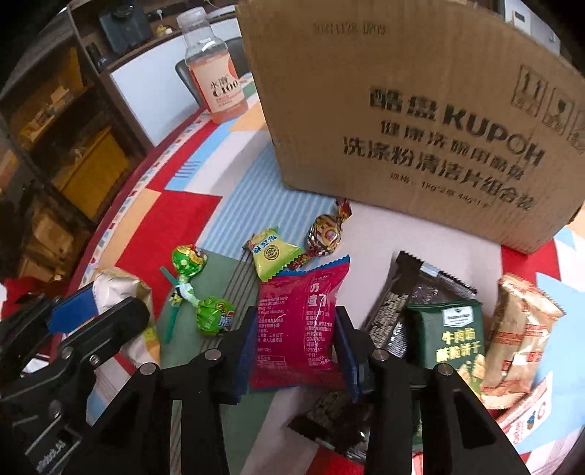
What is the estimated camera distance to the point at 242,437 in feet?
0.339

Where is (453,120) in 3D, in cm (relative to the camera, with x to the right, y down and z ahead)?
(7.7, -6.4, 7.5)

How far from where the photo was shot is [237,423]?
0.109m

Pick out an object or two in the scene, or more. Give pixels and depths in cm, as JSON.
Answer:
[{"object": "dark packet", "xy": [402, 303], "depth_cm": 11.5}, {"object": "yellow-green candy", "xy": [272, 254], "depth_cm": 14.6}, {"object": "red snack packet", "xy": [298, 292], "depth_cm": 10.3}, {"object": "gold-wrapped candy", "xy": [325, 234], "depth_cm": 14.4}, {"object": "cardboard box", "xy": [421, 121], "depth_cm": 8.6}]

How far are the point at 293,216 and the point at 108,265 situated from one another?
0.708 ft

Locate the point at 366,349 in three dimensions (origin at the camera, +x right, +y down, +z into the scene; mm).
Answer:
(27, 38, 79)

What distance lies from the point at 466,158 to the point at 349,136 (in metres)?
0.069

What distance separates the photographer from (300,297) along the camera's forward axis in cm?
10.0

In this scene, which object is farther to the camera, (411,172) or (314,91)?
(411,172)

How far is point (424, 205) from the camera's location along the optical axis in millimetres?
136

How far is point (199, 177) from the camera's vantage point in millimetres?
227

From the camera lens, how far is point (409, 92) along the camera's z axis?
76 mm

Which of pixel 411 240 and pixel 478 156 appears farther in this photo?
pixel 411 240

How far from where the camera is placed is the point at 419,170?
0.113 m

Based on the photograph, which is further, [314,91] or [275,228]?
[275,228]

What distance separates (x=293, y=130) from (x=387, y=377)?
138mm

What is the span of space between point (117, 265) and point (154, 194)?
0.320 ft

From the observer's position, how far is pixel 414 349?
9.6cm
